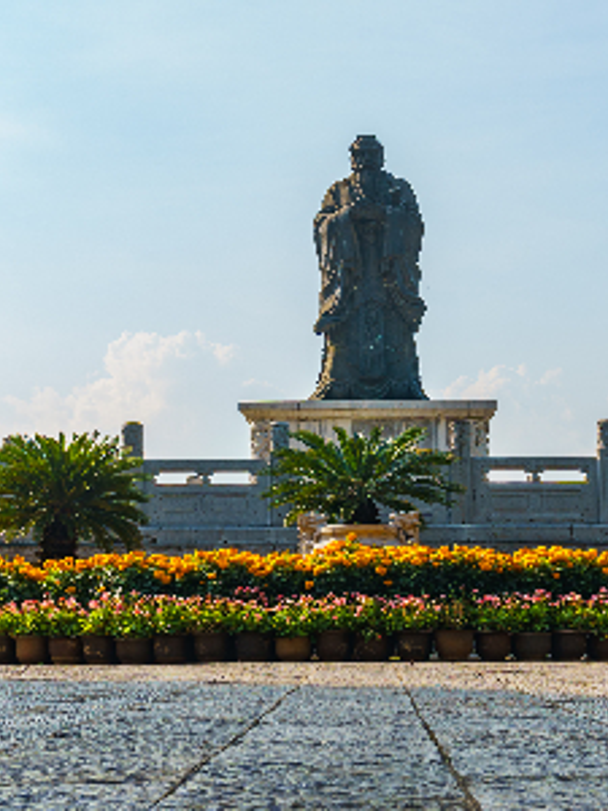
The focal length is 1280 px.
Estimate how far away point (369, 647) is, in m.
11.922
